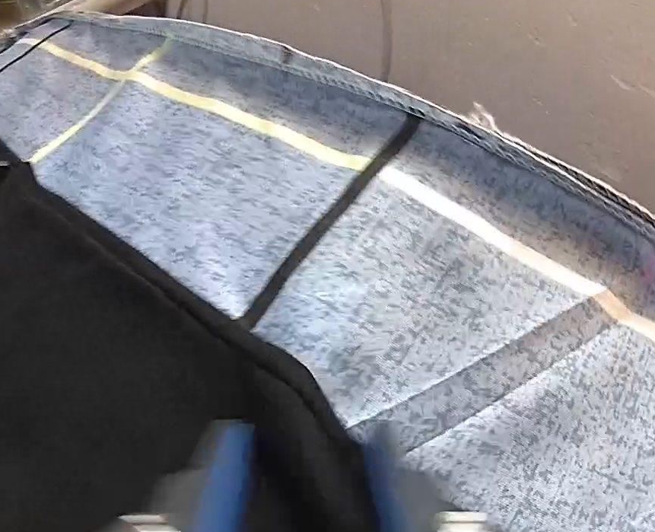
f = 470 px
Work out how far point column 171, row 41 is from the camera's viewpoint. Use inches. Point column 171, row 41 sits about 9.8 inches away.
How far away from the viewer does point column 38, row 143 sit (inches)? Its depth is about 8.6 inches.
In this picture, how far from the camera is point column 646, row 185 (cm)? 31.7 centimetres or so.
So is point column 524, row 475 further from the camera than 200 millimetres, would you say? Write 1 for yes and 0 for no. 0
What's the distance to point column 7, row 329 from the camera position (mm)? Point column 7, row 329 sits about 139 millimetres away.
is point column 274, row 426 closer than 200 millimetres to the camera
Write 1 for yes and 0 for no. 1
